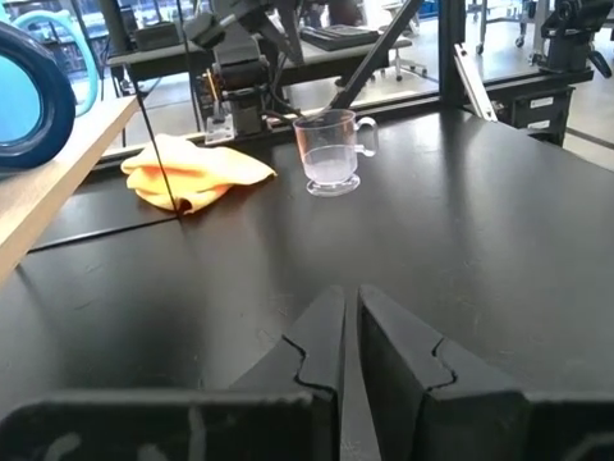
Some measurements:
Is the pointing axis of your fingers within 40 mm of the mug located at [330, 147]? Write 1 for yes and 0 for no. 1
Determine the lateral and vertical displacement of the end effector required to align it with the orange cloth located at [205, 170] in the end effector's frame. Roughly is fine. 148 mm to the left, 48 mm down.
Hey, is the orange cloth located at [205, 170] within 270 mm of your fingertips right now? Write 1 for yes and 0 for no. 0
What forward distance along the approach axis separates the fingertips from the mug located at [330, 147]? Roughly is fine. About 381 mm.
